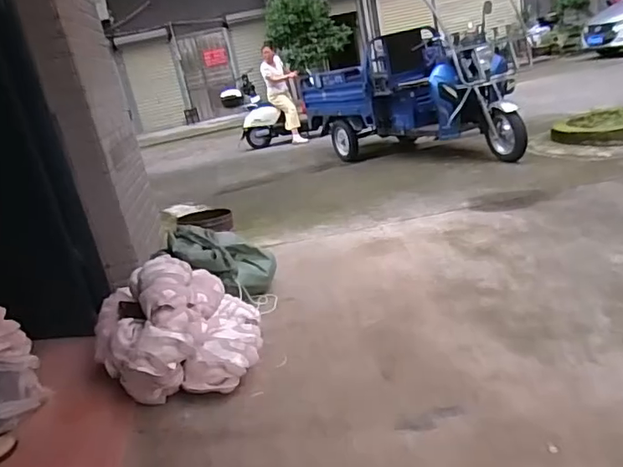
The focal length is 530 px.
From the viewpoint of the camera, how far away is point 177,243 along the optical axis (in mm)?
2309

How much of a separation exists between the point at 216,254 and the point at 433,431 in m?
1.208

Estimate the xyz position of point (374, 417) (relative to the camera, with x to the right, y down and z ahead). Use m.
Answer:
(0.182, 0.529, 1.521)

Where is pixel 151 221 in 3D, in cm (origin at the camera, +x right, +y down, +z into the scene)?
(-85.6, -6.5, 282.0)

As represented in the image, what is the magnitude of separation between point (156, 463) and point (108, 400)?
1.413 ft

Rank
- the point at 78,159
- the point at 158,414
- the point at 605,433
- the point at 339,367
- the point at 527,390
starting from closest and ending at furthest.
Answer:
the point at 605,433, the point at 527,390, the point at 158,414, the point at 339,367, the point at 78,159

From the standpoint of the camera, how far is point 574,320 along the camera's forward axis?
1918 mm

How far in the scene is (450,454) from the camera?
1.337 meters

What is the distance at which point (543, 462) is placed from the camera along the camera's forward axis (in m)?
1.276

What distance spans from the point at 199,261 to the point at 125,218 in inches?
15.17

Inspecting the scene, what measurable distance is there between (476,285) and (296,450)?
1.198 metres

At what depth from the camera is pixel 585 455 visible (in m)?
1.292

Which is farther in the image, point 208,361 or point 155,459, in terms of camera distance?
point 208,361

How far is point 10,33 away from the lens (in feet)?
6.450

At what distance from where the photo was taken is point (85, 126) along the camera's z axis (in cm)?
208.9

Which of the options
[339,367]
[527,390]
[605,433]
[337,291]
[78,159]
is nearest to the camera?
[605,433]

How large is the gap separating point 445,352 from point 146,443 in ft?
3.388

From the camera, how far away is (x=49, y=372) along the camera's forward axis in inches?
77.87

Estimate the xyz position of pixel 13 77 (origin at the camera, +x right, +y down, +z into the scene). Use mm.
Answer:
(-1113, -584, 1976)

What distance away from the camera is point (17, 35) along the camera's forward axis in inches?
77.94

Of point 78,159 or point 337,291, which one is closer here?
point 78,159

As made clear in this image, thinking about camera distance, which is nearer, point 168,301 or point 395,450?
point 395,450

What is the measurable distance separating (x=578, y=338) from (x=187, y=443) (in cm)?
130.4
